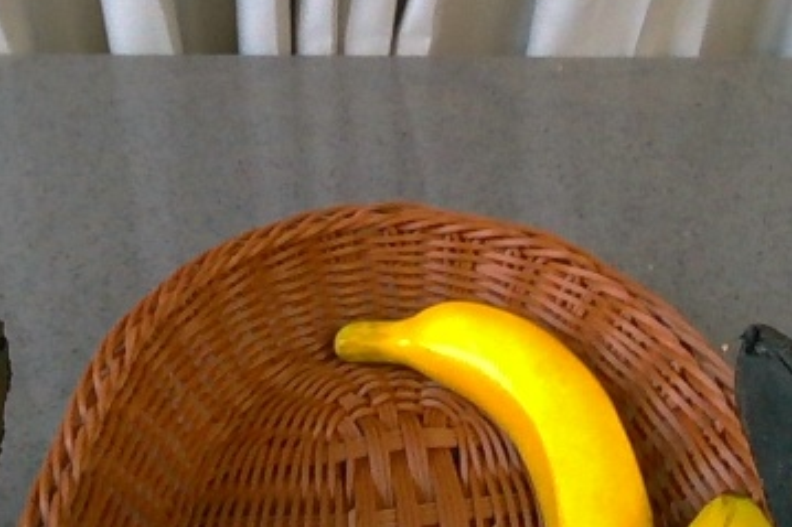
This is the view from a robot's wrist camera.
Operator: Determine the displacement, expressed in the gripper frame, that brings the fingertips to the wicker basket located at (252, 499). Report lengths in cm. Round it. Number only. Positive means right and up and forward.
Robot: -3, -21, 15
